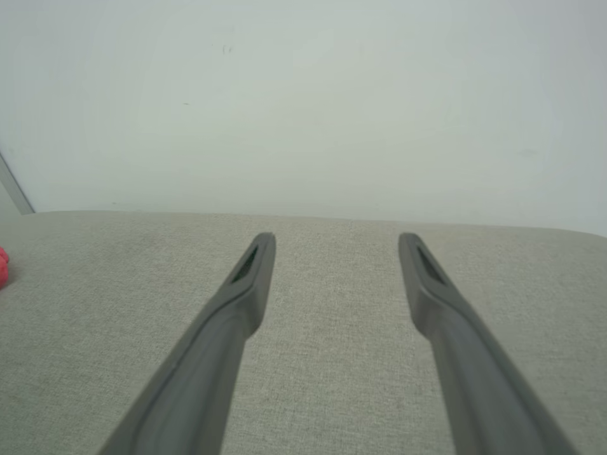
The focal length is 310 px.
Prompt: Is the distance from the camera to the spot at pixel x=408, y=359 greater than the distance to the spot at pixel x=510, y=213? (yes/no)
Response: no

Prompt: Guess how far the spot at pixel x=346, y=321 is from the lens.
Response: The camera is 0.303 m from the spot at pixel x=346, y=321.

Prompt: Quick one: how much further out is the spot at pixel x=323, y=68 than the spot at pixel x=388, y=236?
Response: 0.102 m, approximately.

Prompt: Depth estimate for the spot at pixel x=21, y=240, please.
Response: Looks like 0.526 m.

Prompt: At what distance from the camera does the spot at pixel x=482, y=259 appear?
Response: Close to 0.371 m.

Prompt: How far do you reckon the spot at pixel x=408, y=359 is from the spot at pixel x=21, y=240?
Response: It comes to 0.614 m.

